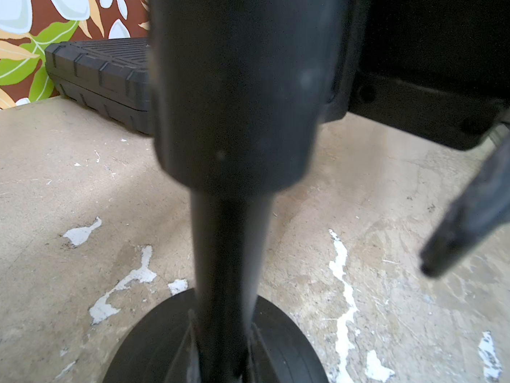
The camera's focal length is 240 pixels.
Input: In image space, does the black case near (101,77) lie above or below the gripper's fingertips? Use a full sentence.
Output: In the photo, the black case near (101,77) is above the gripper's fingertips.
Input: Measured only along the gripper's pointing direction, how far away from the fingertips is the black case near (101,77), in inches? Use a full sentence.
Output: Counting only the direction the gripper points, the black case near (101,77) is ahead of the jaw tips by 11.9 inches.
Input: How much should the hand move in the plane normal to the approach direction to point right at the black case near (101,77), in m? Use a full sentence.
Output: To line the gripper up with the black case near (101,77) in its own frame, it should move 0.166 metres left and 0.080 metres up.
